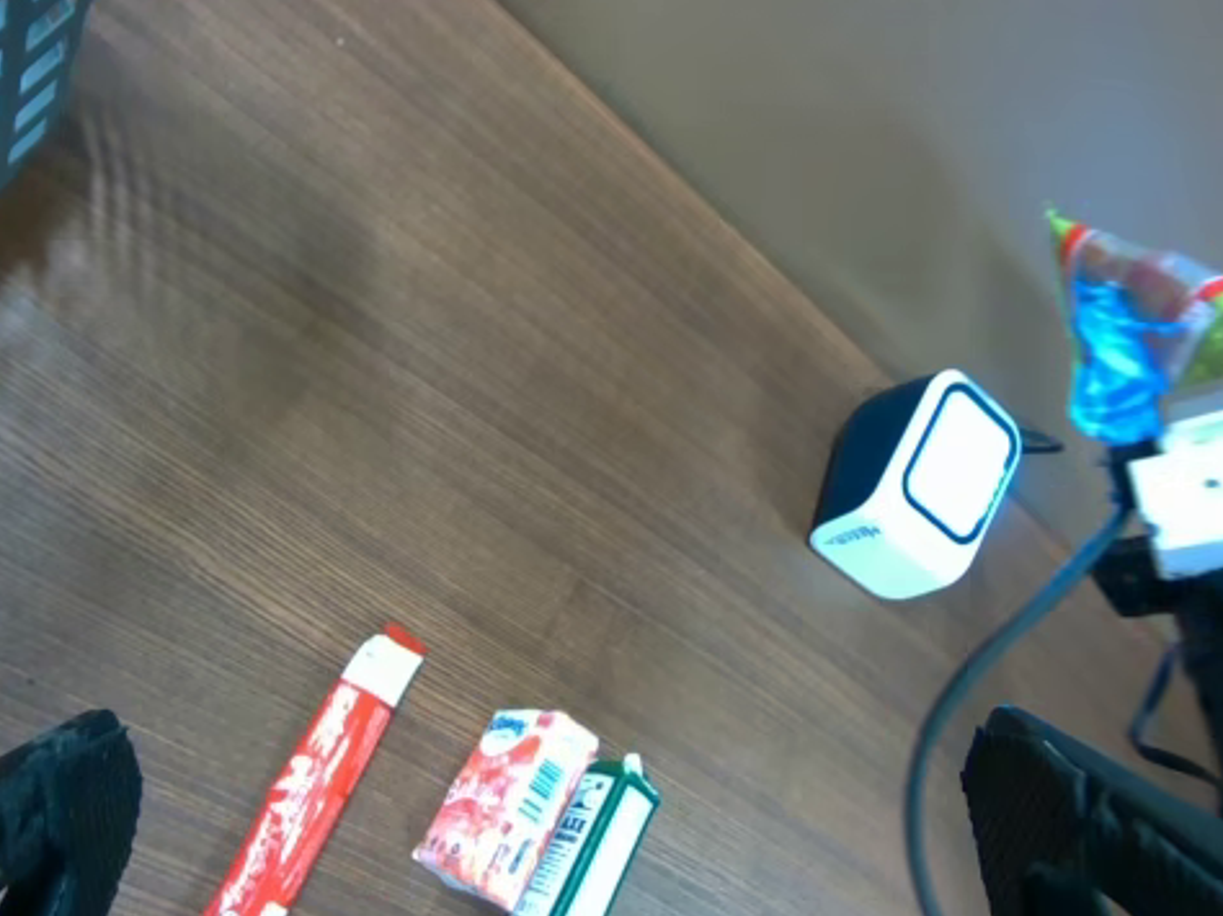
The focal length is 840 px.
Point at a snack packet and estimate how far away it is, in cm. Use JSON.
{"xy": [1175, 287], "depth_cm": 34.9}
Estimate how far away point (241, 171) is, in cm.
39.0
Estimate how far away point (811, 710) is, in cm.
49.1
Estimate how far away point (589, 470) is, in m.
0.450
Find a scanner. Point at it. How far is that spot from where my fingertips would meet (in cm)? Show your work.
Where the fingertips would meet: at (548, 754), depth ≈ 9.5 cm
Scanner: at (922, 483), depth ≈ 49.1 cm
Forward = object depth - fingertip depth = 49.1 - 9.5 = 39.6 cm
Right of the fingertips ≈ 21.6 cm
Down from the fingertips ≈ -1.9 cm
Total distance = √(forward² + right² + down²) = √(39.6² + 21.6² + (-1.9)²) = 45.1 cm
